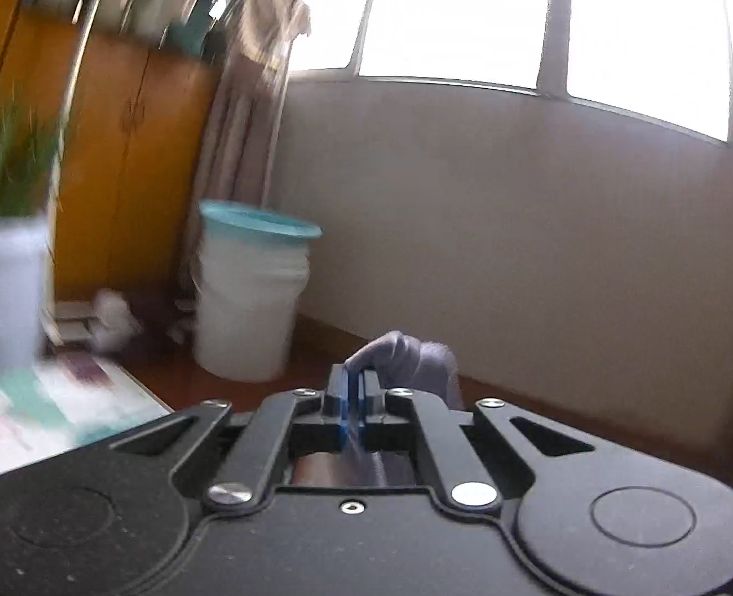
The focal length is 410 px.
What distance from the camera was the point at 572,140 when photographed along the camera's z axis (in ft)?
3.443

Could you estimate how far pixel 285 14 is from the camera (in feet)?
3.988

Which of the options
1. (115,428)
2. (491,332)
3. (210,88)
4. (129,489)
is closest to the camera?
(129,489)

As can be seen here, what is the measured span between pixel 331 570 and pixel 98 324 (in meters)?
1.246

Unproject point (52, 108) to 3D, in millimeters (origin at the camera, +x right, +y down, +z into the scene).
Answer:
(-930, -550, 861)

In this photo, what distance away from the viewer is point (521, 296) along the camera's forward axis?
116.0 centimetres

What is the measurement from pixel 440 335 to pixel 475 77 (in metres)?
0.862

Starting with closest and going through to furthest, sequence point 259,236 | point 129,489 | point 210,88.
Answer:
point 129,489 < point 259,236 < point 210,88

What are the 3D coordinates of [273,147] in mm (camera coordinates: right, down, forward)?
(-349, -562, 1448)

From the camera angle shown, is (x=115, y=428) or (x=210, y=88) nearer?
(x=115, y=428)

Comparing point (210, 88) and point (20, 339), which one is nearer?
point (20, 339)

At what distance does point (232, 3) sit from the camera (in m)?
1.096

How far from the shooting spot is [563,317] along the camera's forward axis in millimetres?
1114

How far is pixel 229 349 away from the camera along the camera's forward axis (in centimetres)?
111.0

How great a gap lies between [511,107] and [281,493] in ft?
4.283

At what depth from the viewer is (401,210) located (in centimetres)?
129.8

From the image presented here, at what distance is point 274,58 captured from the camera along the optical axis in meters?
1.255

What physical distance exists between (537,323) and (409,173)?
61.7cm

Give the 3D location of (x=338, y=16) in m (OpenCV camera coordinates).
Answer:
(-0.106, -1.136, 1.385)

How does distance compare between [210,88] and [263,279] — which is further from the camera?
[210,88]

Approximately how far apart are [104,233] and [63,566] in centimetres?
144.3

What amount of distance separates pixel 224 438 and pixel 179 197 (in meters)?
1.550

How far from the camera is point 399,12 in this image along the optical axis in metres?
1.277
